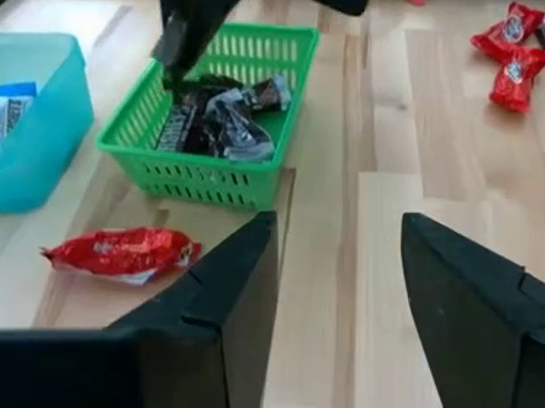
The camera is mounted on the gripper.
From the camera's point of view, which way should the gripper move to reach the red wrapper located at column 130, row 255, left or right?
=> left
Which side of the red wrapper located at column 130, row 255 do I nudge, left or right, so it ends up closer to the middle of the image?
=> left
